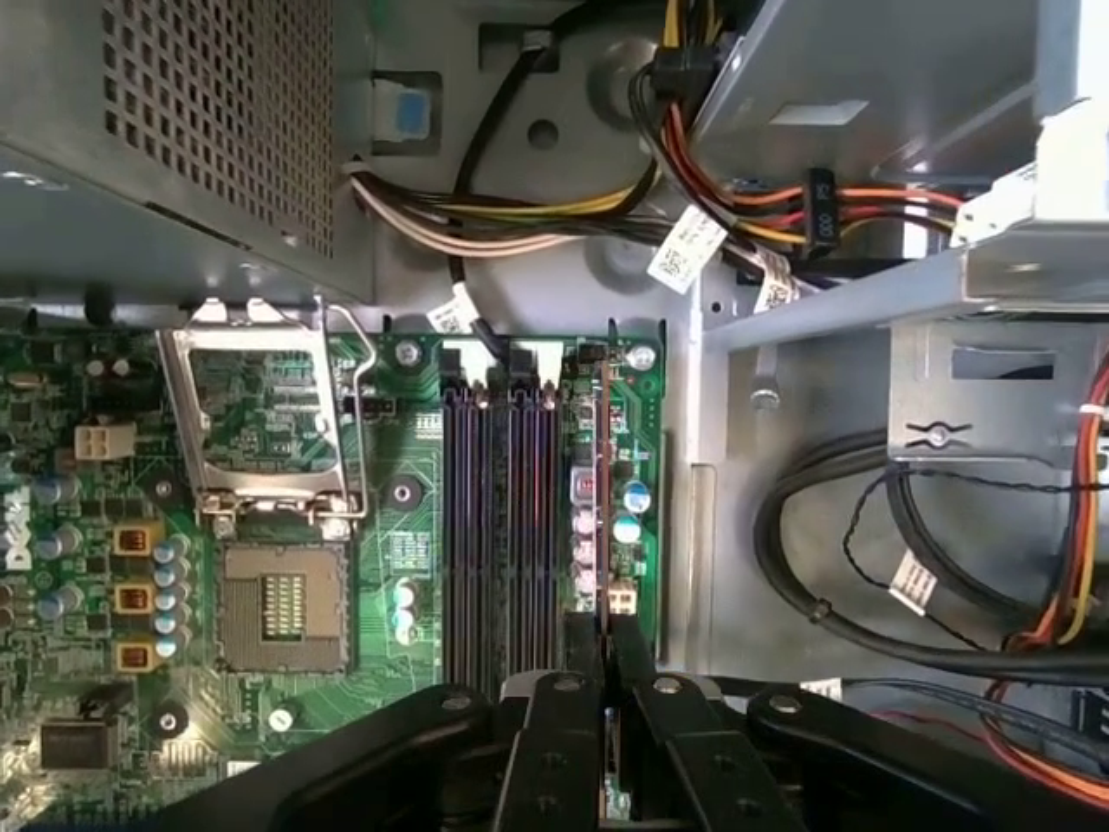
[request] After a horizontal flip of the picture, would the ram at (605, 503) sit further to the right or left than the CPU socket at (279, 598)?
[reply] Left
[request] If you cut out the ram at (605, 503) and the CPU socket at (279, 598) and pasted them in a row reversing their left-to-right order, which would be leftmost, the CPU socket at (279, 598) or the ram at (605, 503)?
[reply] The ram
